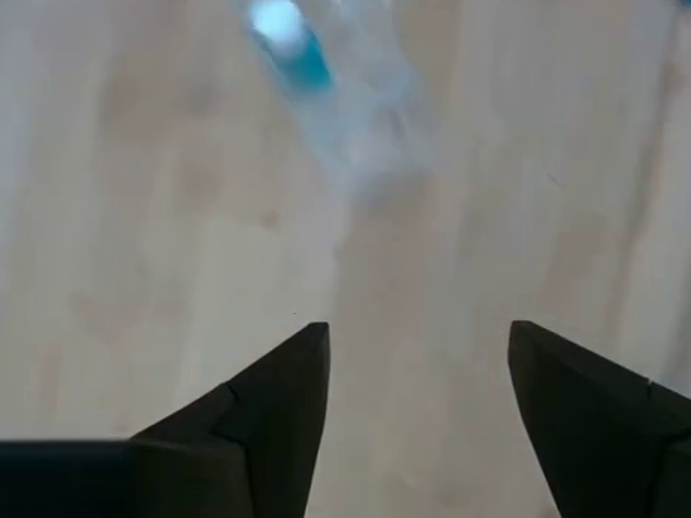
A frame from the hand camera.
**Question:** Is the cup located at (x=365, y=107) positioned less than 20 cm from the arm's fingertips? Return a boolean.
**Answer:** False

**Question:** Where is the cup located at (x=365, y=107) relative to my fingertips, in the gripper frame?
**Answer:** Left: 1.5 cm, up: 3.7 cm, forward: 24.2 cm

